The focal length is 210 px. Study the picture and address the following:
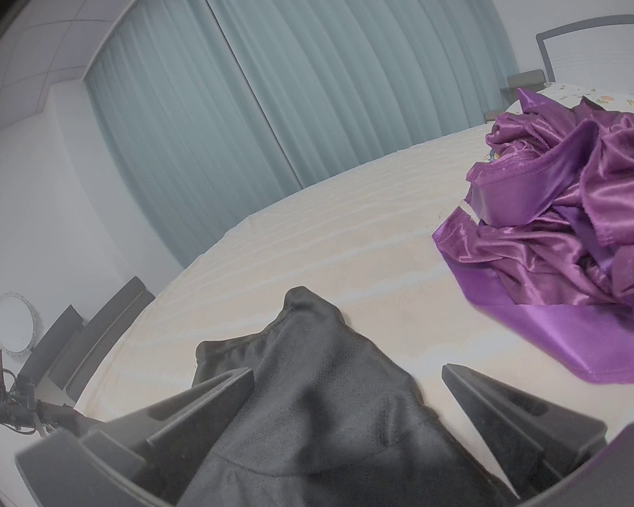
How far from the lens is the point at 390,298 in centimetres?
15.5

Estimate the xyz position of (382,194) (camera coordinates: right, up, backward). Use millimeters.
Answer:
(129, 119, -395)

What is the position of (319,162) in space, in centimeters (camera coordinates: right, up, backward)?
(1.2, 60.0, -132.0)

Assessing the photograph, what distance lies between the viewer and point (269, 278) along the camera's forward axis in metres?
0.297

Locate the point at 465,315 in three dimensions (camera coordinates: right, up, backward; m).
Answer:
(0.094, -0.039, -0.108)

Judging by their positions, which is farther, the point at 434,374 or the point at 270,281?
the point at 270,281

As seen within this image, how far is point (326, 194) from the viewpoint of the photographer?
66.4cm

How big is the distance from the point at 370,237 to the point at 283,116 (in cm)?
132.4

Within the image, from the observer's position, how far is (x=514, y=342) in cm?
7.6

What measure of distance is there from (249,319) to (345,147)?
50.64 inches

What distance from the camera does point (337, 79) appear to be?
1043 millimetres

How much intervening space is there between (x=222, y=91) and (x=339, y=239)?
1.585 meters

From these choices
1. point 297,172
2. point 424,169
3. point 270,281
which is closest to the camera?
point 270,281

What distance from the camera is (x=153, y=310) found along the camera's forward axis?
1.779ft

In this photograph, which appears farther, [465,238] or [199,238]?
[199,238]

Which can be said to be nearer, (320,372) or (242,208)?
(320,372)

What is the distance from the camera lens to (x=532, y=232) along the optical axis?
83mm

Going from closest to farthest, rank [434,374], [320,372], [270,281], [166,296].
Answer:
[434,374] → [320,372] → [270,281] → [166,296]

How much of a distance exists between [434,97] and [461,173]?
3.770 ft

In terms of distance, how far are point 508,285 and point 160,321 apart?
596 millimetres

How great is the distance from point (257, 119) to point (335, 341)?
1.544m

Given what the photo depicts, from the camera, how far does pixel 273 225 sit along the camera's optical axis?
62.6 centimetres

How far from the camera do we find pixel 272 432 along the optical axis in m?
0.092
